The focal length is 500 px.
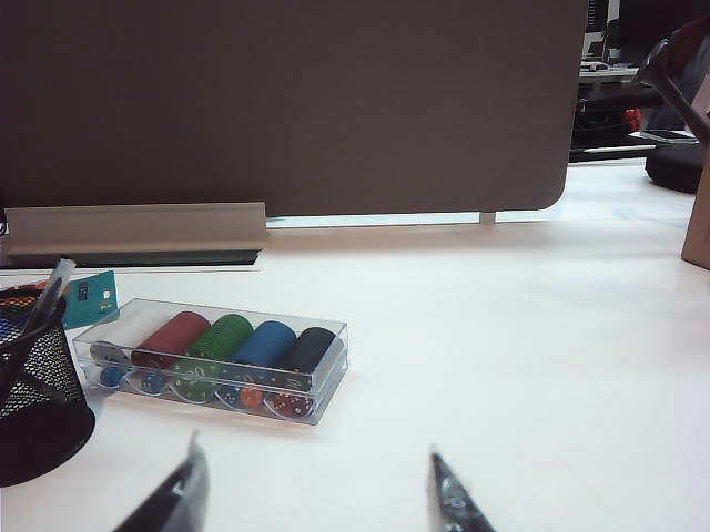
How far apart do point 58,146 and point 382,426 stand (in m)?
0.615

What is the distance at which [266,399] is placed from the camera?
1.198 ft

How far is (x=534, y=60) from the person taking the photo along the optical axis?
638 mm

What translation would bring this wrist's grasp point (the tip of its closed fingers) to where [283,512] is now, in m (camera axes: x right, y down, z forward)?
(-0.036, 0.107, 0.198)

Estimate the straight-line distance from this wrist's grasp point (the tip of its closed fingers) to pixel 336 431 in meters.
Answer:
0.270

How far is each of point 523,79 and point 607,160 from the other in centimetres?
55.5

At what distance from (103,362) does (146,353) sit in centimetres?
4.5

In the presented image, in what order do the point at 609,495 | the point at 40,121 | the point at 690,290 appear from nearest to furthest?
the point at 609,495, the point at 690,290, the point at 40,121

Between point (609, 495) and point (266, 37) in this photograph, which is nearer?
point (609, 495)

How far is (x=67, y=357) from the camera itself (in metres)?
0.341

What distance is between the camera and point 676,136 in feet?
3.973

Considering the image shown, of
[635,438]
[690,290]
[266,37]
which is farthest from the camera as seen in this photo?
[266,37]

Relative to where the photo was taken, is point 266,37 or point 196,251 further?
point 196,251

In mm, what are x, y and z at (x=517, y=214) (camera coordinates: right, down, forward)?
(238, -76, 772)

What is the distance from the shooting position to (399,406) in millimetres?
376

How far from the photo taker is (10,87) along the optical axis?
2.179ft

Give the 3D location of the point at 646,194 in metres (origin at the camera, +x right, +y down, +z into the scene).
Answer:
(0.480, -0.118, 0.855)

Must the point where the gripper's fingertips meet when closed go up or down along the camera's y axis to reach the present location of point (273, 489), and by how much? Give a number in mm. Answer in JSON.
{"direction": "down", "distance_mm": 100}

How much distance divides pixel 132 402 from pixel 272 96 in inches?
16.88

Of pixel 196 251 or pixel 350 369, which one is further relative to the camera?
pixel 196 251

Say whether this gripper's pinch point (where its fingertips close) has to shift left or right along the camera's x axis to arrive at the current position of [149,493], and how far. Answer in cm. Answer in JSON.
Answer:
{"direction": "left", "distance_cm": 12.1}

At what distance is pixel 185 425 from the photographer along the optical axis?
14.43 inches

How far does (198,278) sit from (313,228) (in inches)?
8.14

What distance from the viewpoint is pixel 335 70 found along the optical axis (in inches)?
25.50

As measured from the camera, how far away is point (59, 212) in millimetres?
706

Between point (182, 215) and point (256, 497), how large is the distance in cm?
48.5

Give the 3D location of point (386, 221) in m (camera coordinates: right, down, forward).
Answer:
(0.038, -0.065, 0.761)
